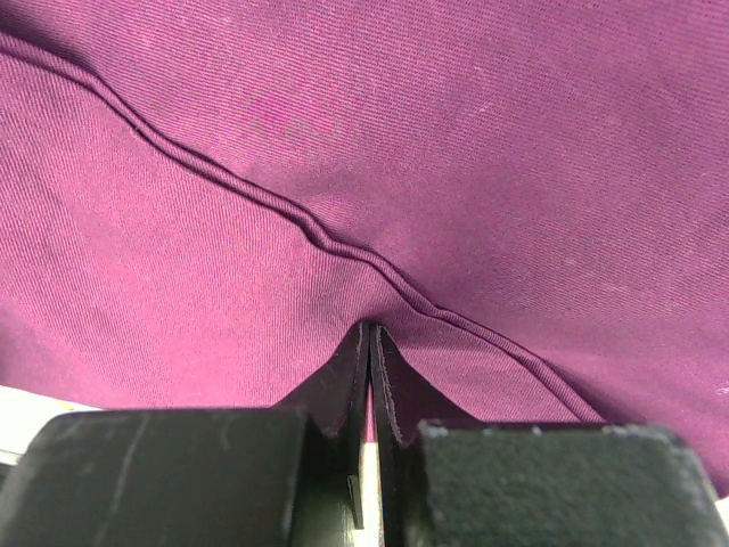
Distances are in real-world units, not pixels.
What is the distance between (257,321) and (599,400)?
11.4 centimetres

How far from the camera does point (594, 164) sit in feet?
0.299

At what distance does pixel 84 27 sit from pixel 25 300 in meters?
0.095

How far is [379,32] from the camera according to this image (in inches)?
3.25

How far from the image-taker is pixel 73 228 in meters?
0.129

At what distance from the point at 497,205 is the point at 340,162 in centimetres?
3.8

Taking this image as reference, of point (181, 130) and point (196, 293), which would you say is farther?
point (196, 293)

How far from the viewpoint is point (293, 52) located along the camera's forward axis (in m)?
0.089

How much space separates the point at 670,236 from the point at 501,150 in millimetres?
42

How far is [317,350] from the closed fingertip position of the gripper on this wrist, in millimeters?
18

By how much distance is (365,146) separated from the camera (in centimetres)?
9.9

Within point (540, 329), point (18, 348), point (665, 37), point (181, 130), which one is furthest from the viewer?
point (18, 348)

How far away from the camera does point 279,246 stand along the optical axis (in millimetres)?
123

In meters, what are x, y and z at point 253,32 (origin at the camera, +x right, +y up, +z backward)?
(-0.024, 0.049, -0.089)

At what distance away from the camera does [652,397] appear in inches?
5.33

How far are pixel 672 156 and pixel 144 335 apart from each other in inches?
6.32

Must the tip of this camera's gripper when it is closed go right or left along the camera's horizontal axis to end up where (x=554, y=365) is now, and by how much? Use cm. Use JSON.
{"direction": "right", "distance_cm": 5.7}

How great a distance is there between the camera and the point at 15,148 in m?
0.115

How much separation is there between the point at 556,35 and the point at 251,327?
11.6 centimetres

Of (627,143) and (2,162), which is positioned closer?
(627,143)

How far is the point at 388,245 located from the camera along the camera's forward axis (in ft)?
0.393

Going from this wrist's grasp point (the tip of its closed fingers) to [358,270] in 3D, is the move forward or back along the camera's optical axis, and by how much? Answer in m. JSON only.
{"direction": "back", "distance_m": 0.025}

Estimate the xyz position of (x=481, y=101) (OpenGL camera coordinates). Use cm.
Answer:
(2.1, 3.5, -8.8)

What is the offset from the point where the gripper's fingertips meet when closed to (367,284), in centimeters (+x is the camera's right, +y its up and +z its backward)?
(0.0, 1.7, 2.2)

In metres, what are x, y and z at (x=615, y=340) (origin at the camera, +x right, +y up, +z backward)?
(0.066, -0.016, -0.122)

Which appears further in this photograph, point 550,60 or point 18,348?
point 18,348

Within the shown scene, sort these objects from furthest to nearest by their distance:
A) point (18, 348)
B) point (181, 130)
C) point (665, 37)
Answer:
point (18, 348) → point (181, 130) → point (665, 37)
